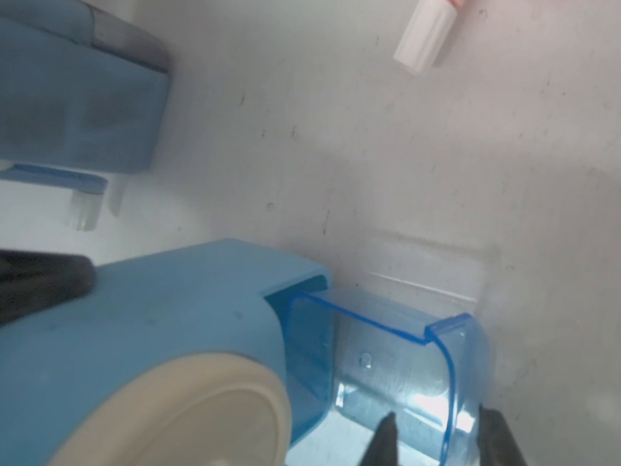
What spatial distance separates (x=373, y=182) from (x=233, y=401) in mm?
73

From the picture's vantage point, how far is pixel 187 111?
0.623 feet

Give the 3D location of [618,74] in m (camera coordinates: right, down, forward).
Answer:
(0.079, -0.039, 0.076)

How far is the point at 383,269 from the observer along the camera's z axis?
12.2 cm

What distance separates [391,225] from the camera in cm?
12.0

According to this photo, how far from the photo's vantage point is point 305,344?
13.6cm

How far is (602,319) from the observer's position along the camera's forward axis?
0.265 feet

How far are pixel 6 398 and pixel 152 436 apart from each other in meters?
0.027

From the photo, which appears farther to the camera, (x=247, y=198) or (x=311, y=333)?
(x=247, y=198)

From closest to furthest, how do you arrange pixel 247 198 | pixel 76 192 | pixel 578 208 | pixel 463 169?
pixel 578 208 → pixel 463 169 → pixel 247 198 → pixel 76 192

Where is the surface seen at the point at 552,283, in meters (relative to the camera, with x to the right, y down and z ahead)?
(0.067, 0.013, 0.088)

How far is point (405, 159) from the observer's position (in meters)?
0.116

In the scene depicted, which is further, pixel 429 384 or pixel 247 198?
pixel 247 198

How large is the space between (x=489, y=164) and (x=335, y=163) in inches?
2.23

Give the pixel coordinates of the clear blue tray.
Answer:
(395, 350)

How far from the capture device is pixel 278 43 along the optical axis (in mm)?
153

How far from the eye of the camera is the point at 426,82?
0.111 m

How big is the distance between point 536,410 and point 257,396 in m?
0.075
